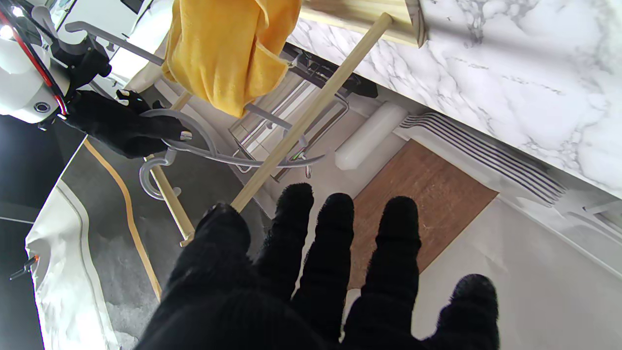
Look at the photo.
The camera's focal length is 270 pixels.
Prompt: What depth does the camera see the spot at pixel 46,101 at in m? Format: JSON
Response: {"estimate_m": 0.275}

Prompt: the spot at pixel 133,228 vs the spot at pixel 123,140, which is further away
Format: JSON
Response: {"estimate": "spot at pixel 133,228"}

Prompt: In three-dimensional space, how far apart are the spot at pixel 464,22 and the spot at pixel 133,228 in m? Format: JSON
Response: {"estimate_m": 0.844}

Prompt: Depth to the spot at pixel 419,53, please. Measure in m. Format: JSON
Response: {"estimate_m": 0.354}

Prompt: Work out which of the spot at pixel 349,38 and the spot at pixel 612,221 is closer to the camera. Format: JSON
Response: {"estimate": "spot at pixel 612,221"}

